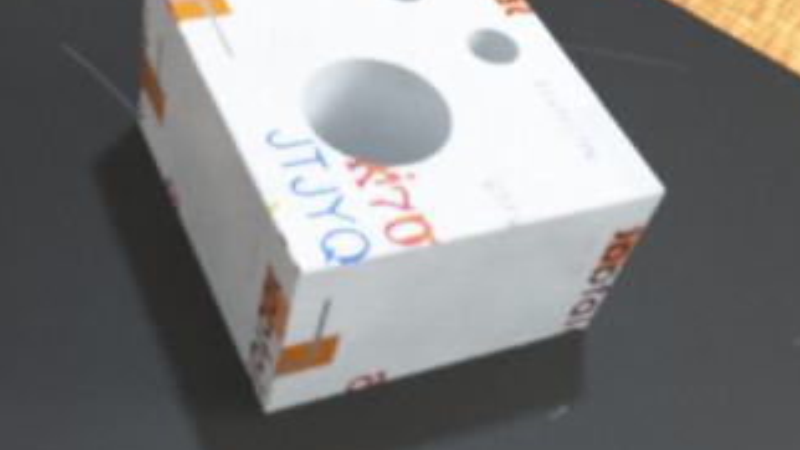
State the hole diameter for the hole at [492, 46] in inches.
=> roughly 0.5 inches
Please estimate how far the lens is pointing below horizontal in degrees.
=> roughly 47°
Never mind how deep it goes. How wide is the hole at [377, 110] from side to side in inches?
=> roughly 1.2 inches
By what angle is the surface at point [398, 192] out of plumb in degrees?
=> roughly 90°
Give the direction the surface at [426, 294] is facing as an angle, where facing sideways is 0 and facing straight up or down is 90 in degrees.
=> roughly 0°
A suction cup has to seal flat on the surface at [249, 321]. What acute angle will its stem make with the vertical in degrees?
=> roughly 90°
